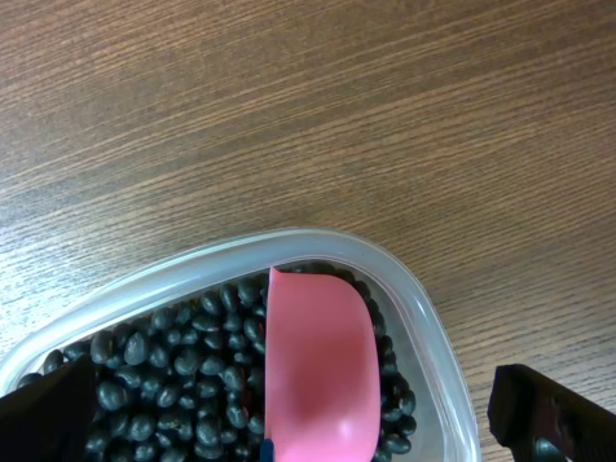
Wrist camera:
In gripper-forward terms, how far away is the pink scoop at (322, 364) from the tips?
1.2 in
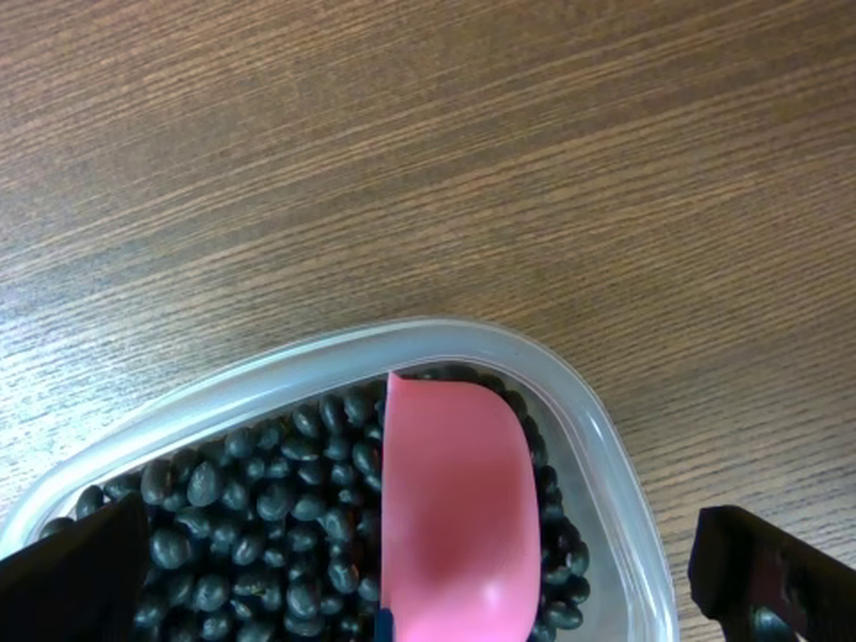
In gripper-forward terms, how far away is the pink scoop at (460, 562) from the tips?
0.8 in
